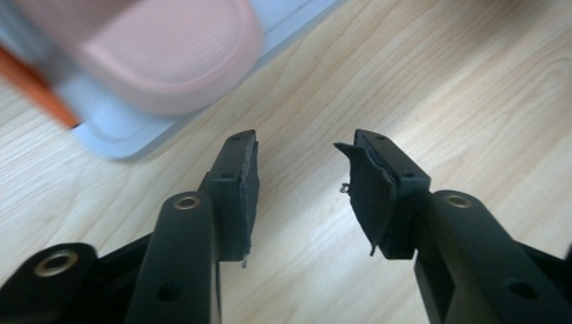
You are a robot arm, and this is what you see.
Checking: how far is pixel (238,207) from my camera right now, in millimetres? Leave out the unit.
Answer: 82
Pixel (385,68) is it farther from camera than pixel (97,196)?
Answer: Yes
Pixel (425,74) — depth, in millimetres? Leave out the unit.
Answer: 197
